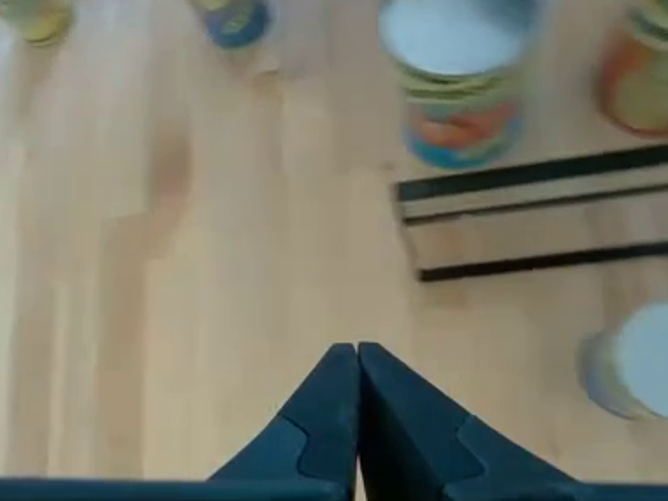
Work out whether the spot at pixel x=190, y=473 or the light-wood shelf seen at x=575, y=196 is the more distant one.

My answer is the spot at pixel x=190, y=473.

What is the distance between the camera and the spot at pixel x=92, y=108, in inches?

Maybe 22.8 in.

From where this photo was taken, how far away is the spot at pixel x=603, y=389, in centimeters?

The depth is 37.7 cm.

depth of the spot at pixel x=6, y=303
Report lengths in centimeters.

Somewhere near 53.5 cm.

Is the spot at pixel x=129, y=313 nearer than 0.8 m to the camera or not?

yes

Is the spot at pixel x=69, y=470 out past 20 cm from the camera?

yes

